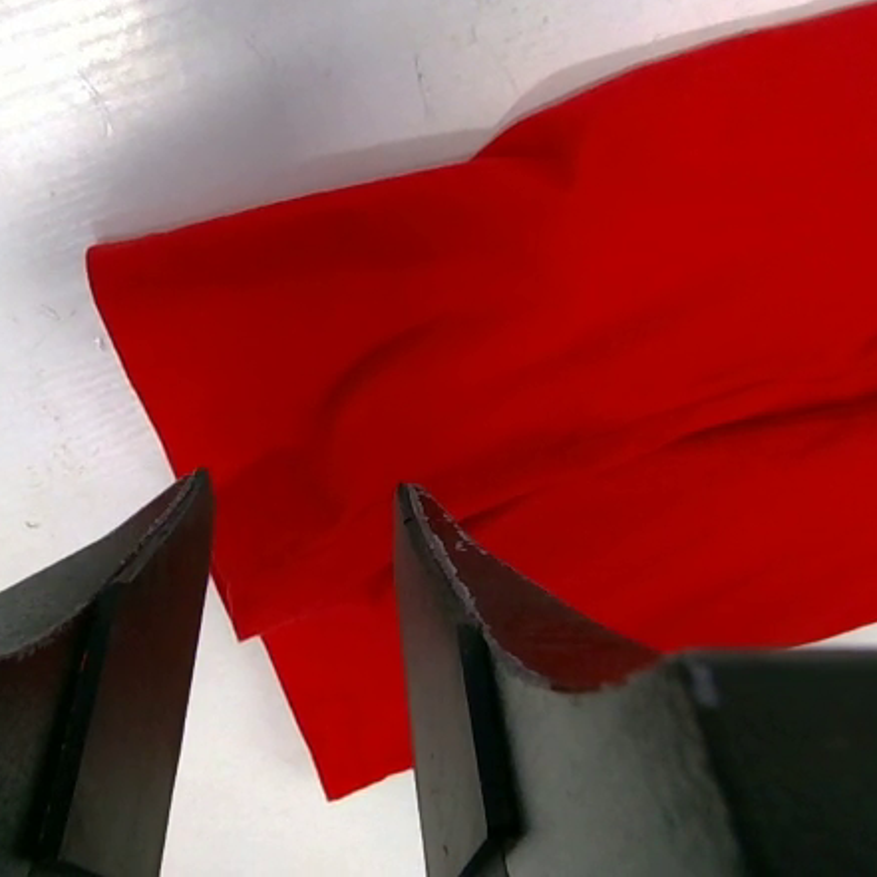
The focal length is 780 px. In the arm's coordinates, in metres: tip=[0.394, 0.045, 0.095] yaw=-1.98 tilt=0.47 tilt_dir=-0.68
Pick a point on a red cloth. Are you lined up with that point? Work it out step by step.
Red cloth: pixel (655, 382)
Spot straight below the gripper: (278, 357)
Error right in the image ≈ 0.117 m
Error up in the image ≈ -0.015 m
Image right, in the arm's axes = (cos(yaw), sin(yaw)) = (cos(-1.98), sin(-1.98)) = (-0.398, -0.917)
Image up, in the arm's axes = (-sin(yaw), cos(yaw)) = (0.917, -0.398)
Move = error right · image right + error up · image up = 0.117 · (-0.398, -0.917) + (-0.015) · (0.917, -0.398) = (-0.060, -0.101) m
Target = tip + move = (0.394, 0.045) + (-0.060, -0.101) = (0.334, -0.056) m
Distance to move = √((-0.060)² + (-0.101)²) = 0.117 m
Lined up (within 0.02 m)? 0.117 ≥ 0.02, so no
